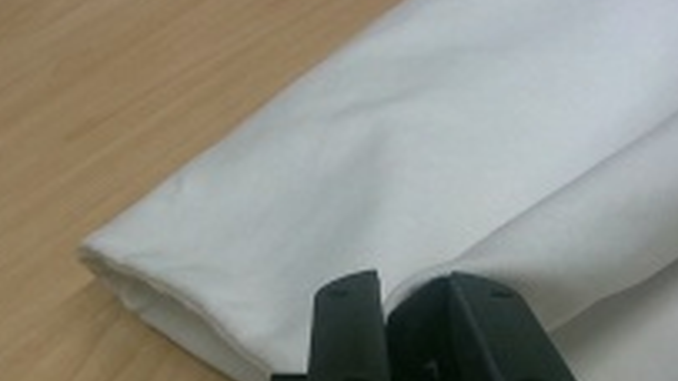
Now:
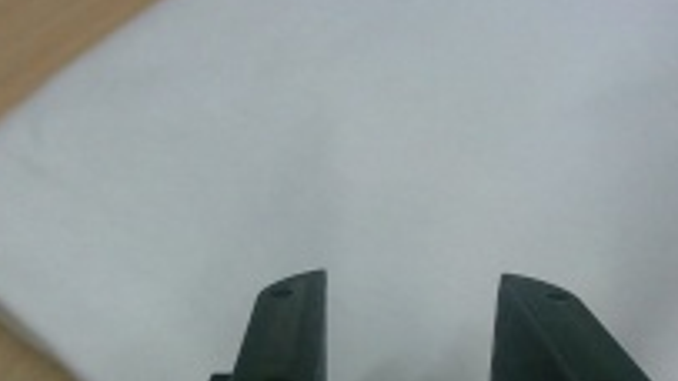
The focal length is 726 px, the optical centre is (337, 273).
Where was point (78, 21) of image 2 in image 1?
[230, 129]
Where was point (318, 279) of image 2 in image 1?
moved
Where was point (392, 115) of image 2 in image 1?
[486, 203]
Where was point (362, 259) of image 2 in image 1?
hidden
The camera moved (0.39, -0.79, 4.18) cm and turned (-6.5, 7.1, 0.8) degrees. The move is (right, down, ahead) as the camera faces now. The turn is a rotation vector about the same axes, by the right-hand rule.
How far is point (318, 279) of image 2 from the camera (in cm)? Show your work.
In image 1: it moved, so can't triangulate
Depth by eye: about 10.5 cm
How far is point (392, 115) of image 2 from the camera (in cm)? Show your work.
In image 1: (486, 203)
Lens distortion: small
Corrected for the turn = (486, 203) rotated by (6.5, -7.1, -0.8) degrees = (394, 119)
Disparity in y = 119 - 115 = 4 px, too small to triangulate
Depth by eye: about 16.9 cm
